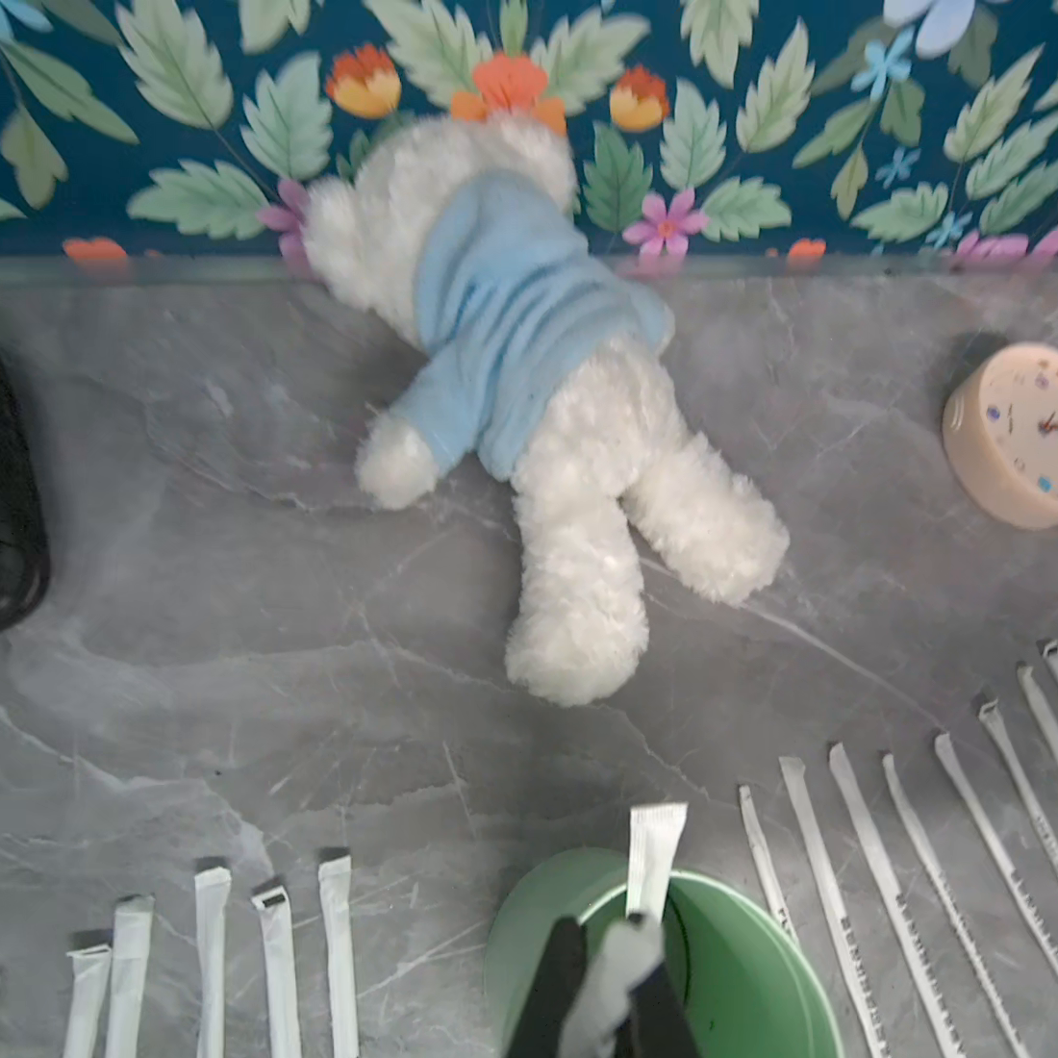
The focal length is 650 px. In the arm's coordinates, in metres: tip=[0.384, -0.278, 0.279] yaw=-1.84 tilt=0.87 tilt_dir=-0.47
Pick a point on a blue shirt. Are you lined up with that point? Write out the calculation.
Blue shirt: at (516, 298)
Spot straight below the gripper: (498, 880)
Gap right in the image ≈ -0.014 m (as if seen from straight overhead; perspective puts the point's pixel right of the landing spot)
Gap up in the image ≈ 0.248 m
Image right, in the arm's axes = (cos(yaw), sin(yaw)) = (cos(-1.84), sin(-1.84)) = (-0.266, -0.964)
Image up, in the arm's axes = (-sin(yaw), cos(yaw)) = (0.964, -0.266)
Move = gap right * image right + gap up * image up = -0.014 * (-0.266, -0.964) + 0.248 * (0.964, -0.266) = (0.243, -0.052) m
Target = tip + move = (0.384, -0.278) + (0.243, -0.052) = (0.627, -0.330) m
Length of the move = sqrt(0.243^2 + (-0.052)^2) = 0.249 m
Lined up (within 0.02 m)? 0.249 >= 0.02, so no
